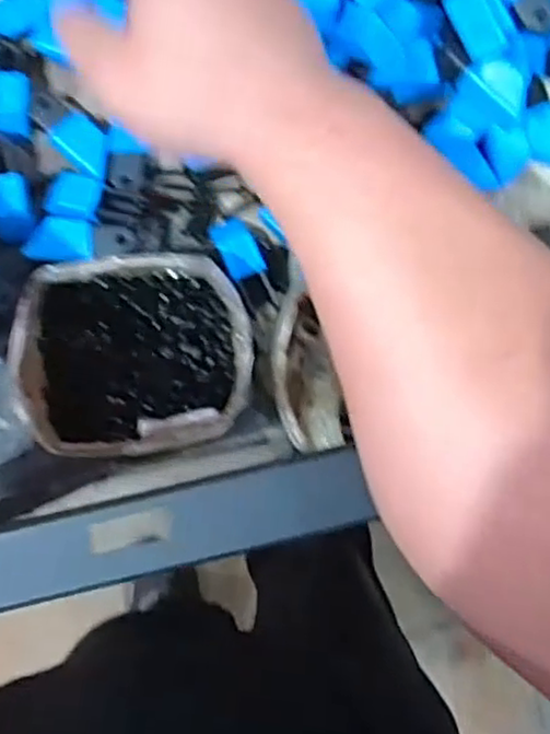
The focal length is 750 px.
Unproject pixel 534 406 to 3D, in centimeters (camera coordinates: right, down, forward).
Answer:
(7.6, 1.0, 22.4)

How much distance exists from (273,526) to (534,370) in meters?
0.121

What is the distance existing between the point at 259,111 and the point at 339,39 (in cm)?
34.7

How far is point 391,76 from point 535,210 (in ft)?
0.560

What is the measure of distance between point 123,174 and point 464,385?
42.2cm

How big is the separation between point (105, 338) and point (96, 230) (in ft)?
0.280

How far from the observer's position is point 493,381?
23.0 centimetres

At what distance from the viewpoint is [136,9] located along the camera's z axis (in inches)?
10.75

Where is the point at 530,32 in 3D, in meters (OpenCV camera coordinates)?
(0.201, -0.263, 0.559)

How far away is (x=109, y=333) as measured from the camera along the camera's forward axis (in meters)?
0.572

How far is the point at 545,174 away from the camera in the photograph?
0.632 m

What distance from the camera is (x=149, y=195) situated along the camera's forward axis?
23.70 inches

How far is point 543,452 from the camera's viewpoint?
22.3 centimetres

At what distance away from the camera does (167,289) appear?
57.3 cm

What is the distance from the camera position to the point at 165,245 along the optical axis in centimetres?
60.4

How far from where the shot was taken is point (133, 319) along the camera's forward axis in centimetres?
57.4

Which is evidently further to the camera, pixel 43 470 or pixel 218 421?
pixel 43 470

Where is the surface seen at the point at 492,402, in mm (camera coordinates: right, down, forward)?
(65, 9, 230)

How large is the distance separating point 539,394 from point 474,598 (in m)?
0.072
